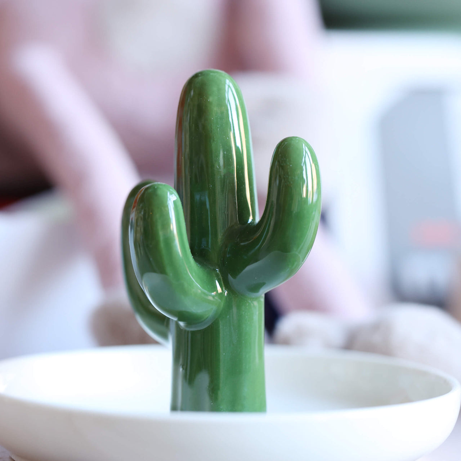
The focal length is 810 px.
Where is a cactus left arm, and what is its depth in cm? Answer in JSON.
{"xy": [278, 224], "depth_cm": 18.4}
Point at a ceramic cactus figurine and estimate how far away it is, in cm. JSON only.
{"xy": [216, 247], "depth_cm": 20.1}
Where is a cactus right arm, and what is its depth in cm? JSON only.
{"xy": [170, 260], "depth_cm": 17.7}
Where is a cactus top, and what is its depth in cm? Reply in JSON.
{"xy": [213, 161], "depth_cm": 20.5}
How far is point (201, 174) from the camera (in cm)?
20.6
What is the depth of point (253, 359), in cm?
20.1
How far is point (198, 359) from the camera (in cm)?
19.9
